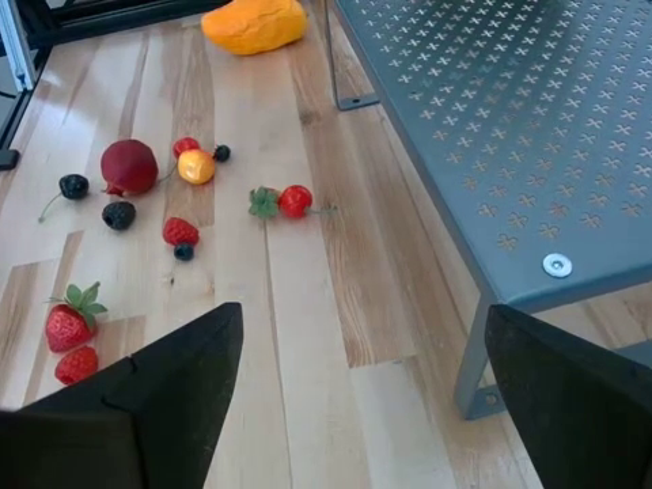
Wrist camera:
Query: fingertips to the small round red fruit seen at (294,198) under 46 cm?
Result: Yes
